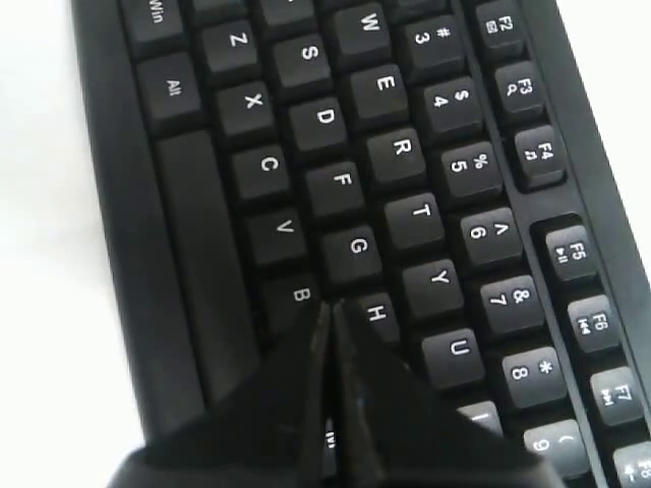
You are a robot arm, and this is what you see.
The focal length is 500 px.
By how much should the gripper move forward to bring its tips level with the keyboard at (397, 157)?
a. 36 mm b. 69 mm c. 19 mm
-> a.
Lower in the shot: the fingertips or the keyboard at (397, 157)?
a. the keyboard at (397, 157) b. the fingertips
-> b.
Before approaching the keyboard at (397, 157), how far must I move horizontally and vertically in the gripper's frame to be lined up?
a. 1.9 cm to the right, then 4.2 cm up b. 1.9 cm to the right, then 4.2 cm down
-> a.
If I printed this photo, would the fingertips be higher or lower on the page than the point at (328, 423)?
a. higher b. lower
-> a.
